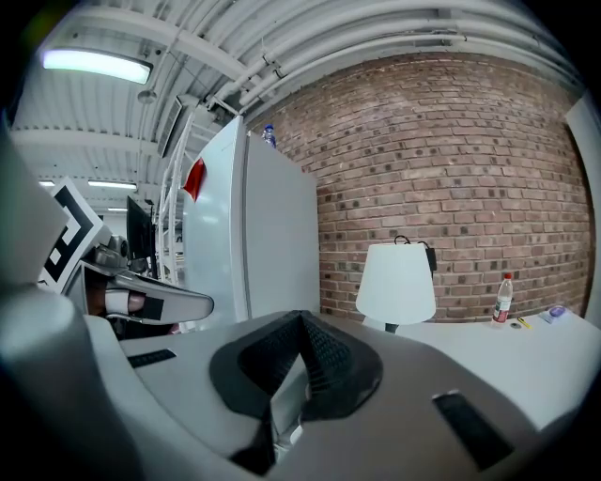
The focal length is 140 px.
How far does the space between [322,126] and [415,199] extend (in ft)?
2.49

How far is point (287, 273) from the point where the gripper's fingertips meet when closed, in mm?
439

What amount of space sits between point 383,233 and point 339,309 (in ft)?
1.64

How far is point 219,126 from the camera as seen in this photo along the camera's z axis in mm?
1298

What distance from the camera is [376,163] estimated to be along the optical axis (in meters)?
0.66

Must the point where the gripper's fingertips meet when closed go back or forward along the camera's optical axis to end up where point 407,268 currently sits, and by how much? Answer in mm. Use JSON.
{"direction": "forward", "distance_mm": 150}

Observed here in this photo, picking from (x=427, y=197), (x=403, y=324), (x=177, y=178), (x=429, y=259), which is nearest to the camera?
(x=403, y=324)

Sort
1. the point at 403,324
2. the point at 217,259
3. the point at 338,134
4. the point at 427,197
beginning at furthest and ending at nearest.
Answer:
the point at 338,134 → the point at 427,197 → the point at 217,259 → the point at 403,324

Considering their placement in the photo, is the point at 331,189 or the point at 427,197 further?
the point at 331,189

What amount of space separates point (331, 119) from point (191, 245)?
3.643 ft

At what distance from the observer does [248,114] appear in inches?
49.44

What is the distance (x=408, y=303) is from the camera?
23.6cm

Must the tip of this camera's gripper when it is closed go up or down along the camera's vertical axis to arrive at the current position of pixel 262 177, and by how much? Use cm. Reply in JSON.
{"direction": "up", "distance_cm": 26.1}

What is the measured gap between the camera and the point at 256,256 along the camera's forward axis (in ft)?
1.34

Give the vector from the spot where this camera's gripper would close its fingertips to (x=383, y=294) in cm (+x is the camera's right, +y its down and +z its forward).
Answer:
(19.0, 6.5, 16.7)

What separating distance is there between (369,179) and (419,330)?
74.5 centimetres

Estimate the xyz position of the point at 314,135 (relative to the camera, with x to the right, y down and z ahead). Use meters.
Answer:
(0.101, -0.733, 0.859)

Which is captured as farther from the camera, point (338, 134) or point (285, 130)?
point (285, 130)

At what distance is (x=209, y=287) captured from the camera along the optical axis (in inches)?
16.17

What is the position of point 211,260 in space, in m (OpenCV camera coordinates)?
(-0.269, 0.062, 0.393)

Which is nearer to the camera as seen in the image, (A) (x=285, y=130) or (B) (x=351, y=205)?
(B) (x=351, y=205)

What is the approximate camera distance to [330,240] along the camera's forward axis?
818mm

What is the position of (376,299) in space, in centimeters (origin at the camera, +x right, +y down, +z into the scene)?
(17.2, 13.2, 28.4)

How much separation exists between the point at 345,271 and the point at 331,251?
14.3 cm

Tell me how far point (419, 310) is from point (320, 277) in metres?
0.65

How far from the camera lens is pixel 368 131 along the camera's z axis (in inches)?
25.98

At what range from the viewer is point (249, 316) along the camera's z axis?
36.8 centimetres
